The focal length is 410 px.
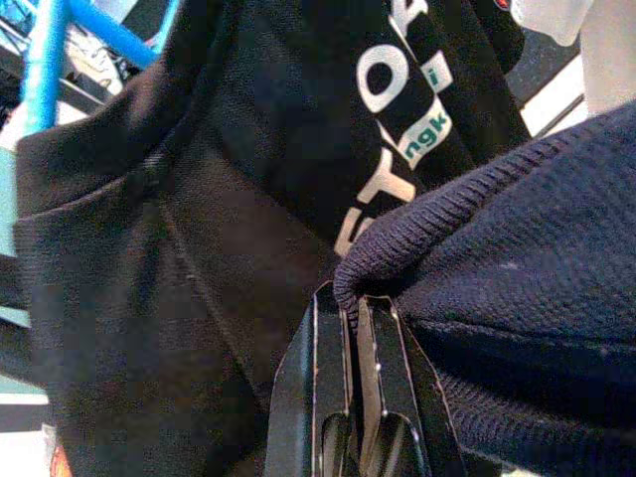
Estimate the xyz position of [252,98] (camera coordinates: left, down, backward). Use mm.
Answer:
(21, -45, -132)

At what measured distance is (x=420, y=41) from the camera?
0.236 metres

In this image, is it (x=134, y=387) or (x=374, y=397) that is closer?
(x=374, y=397)

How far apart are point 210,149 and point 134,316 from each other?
5.1 cm

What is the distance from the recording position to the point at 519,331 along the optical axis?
6.8cm

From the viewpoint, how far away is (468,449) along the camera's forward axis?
87 millimetres

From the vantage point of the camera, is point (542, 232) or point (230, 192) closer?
point (542, 232)

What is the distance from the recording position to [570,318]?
6.1 centimetres

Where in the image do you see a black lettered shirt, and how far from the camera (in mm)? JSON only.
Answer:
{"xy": [328, 150], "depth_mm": 164}

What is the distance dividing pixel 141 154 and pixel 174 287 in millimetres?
37

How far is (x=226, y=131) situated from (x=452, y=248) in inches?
3.25

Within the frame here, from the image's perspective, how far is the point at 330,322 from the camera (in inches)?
3.20

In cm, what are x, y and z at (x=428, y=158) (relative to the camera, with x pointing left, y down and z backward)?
(-6.8, -4.7, -24.7)

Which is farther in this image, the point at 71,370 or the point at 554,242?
the point at 71,370

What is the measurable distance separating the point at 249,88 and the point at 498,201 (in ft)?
0.301

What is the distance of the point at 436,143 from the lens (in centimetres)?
24.6

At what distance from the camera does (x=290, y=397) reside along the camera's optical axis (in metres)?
0.070

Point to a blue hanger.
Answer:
(49, 70)

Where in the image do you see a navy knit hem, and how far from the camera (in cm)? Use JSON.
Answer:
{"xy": [477, 299], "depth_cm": 7.3}

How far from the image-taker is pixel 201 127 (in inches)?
4.72
